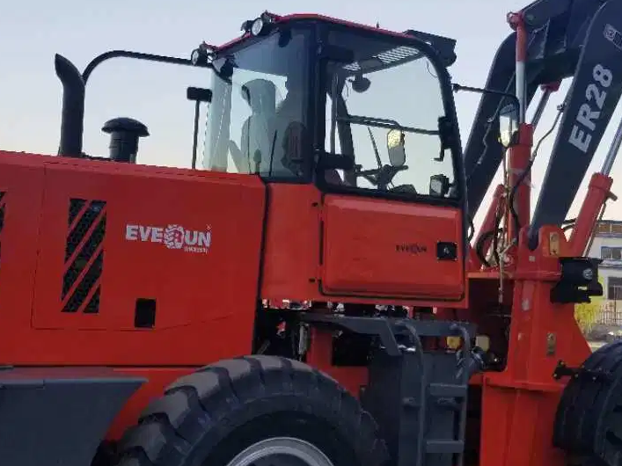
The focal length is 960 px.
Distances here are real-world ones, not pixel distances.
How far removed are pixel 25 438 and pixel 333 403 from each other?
4.29ft

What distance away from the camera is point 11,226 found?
420 centimetres

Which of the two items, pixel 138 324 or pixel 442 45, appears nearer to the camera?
pixel 138 324

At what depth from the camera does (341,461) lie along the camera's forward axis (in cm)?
430

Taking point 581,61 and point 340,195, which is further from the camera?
point 581,61

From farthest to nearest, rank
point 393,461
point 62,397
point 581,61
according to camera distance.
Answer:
1. point 581,61
2. point 393,461
3. point 62,397

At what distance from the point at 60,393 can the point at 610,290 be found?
205ft

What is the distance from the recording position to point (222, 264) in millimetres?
4666

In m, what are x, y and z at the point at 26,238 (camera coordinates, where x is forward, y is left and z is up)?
(4.22, 1.24, -0.02)

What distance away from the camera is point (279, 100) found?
496 cm

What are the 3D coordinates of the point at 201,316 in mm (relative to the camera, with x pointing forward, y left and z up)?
(4610, 520, -396)

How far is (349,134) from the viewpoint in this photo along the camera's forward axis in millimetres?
4854

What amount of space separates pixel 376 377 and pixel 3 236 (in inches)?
78.2

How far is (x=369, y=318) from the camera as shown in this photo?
4.79m

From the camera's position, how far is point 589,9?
20.7 ft

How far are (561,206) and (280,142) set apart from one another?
198cm

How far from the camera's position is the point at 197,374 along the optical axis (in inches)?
164

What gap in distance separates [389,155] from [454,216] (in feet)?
1.66

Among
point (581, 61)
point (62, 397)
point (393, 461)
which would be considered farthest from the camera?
point (581, 61)

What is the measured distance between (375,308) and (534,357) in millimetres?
1018

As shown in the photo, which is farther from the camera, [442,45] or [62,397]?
[442,45]

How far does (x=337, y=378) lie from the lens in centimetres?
503

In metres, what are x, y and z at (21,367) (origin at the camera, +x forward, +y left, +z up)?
(4.18, 1.24, -0.57)
